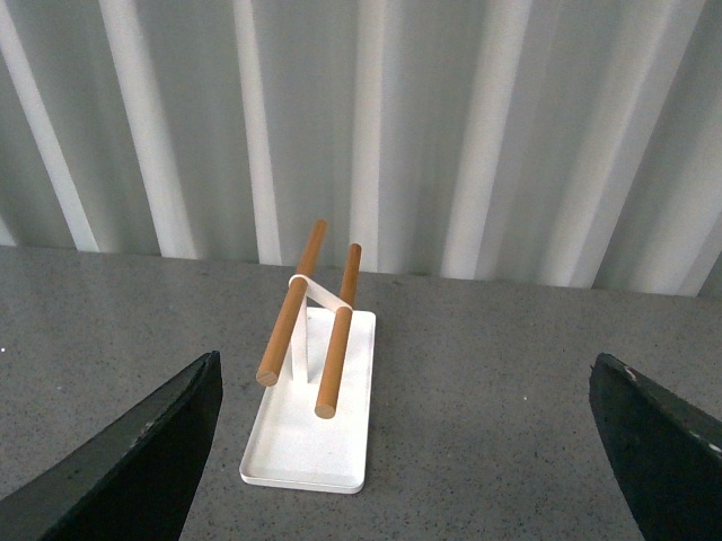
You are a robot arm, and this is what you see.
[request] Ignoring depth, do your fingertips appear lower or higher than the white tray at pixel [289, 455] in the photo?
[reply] The fingertips are higher in the photo.
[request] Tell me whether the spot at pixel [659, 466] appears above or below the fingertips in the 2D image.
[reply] The spot at pixel [659, 466] appears below the fingertips in the 2D image.
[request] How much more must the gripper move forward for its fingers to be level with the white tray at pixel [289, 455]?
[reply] Depth-wise, along the approach, the white tray at pixel [289, 455] lies in front of the fingers by 7.5 in.
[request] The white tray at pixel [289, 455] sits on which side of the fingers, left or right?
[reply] Relative to my fingers, the white tray at pixel [289, 455] is on my left.
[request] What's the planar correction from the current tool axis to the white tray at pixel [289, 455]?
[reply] Aligning the claw with the white tray at pixel [289, 455] in the gripper's frame takes 2.9 in left and 10.7 in down.
